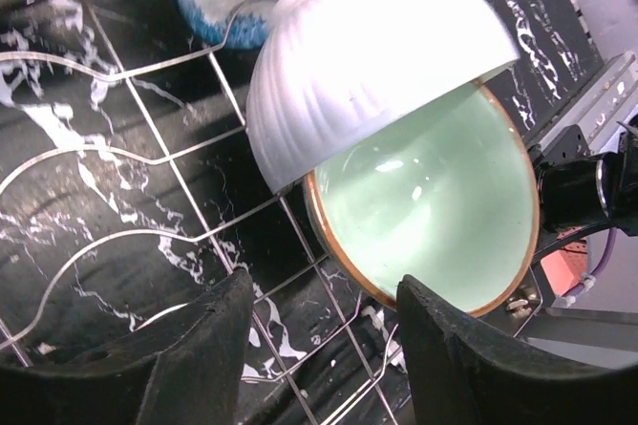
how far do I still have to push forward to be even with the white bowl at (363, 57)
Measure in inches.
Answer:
1.8 in
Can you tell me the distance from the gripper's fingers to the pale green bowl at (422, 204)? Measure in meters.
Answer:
0.082 m
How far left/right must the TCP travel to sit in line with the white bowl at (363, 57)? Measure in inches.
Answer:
0.5 in to the right
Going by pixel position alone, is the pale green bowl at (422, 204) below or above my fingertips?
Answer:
above
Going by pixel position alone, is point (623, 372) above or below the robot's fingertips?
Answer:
below
